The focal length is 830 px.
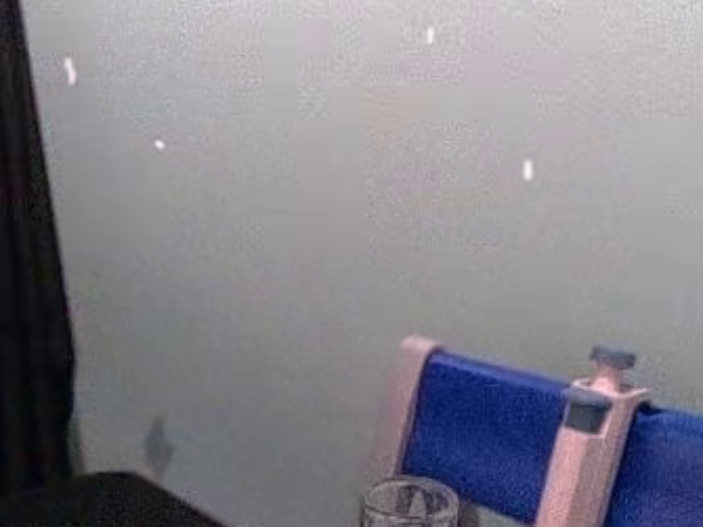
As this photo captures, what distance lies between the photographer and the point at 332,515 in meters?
0.689

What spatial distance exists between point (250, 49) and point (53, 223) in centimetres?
44.6

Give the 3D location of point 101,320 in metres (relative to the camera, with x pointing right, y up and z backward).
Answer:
(-0.291, -0.067, -0.966)

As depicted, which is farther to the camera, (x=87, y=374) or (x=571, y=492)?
(x=87, y=374)

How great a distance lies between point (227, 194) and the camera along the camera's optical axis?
746 mm

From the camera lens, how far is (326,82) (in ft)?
2.071

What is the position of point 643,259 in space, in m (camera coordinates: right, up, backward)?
(0.160, 0.002, -0.454)

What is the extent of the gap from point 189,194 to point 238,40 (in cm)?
15.6

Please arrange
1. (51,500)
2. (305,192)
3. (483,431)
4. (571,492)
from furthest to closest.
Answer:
1. (51,500)
2. (305,192)
3. (483,431)
4. (571,492)

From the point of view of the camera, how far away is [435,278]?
1.878 ft

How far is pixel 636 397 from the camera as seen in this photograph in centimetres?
33.8

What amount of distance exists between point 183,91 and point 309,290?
0.778ft

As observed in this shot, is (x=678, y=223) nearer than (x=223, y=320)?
Yes

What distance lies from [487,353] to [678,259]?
0.484 ft

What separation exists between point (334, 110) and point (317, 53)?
4.5 centimetres

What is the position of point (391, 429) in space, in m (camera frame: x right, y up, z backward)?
(0.021, -0.089, -0.435)

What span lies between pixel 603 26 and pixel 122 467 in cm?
75.8

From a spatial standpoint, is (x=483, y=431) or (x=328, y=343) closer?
(x=483, y=431)

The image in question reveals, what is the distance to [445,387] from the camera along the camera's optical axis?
0.422 m

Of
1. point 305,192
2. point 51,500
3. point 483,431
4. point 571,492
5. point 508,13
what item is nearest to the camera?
point 571,492

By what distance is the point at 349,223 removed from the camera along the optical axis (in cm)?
63.1

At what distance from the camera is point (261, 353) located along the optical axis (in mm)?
738

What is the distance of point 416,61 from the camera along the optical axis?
56.3cm
